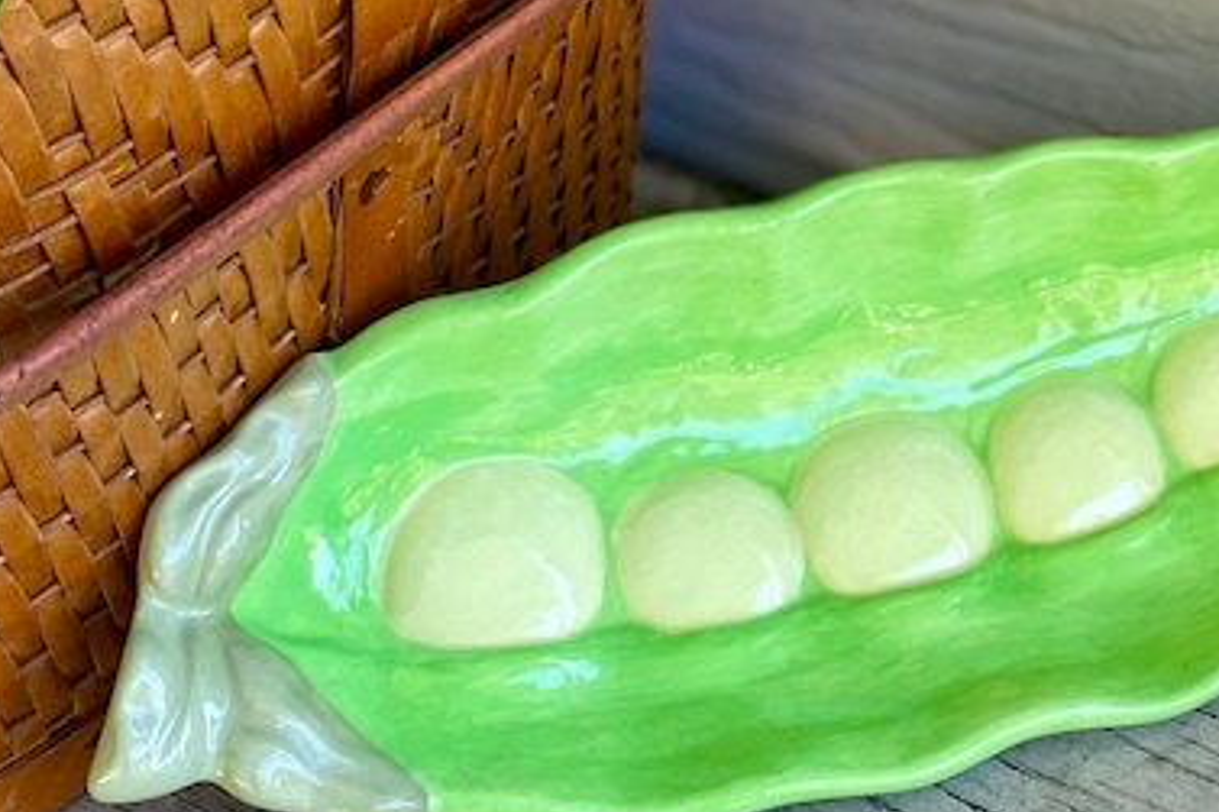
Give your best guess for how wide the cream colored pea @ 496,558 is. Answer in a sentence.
The width across the cream colored pea @ 496,558 works out to 1.6 inches.
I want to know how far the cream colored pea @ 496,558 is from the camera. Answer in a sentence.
From the lens, the cream colored pea @ 496,558 is about 27.5 inches away.
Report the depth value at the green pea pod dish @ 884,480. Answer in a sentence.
The green pea pod dish @ 884,480 is at a depth of 28.8 inches.
